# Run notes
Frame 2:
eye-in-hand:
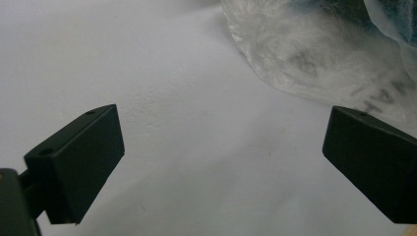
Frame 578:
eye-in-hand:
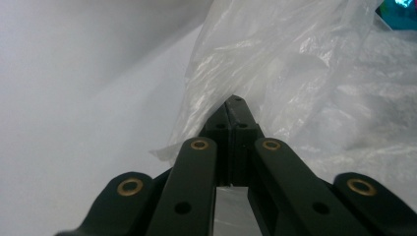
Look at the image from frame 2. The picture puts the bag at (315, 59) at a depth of 183 mm.
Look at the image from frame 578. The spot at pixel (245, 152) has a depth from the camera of 81 mm.
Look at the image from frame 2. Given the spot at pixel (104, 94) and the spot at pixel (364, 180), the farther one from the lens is the spot at pixel (104, 94).
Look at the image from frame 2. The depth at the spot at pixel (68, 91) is 154 mm.
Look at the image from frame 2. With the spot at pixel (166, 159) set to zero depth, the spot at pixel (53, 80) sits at 24 mm.
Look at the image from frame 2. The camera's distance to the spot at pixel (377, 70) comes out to 177 mm.
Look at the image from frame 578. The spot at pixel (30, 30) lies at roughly 139 mm from the camera.
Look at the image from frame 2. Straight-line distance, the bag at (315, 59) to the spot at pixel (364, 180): 136 mm.
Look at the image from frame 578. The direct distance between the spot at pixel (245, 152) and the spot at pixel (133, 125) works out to 66 mm.
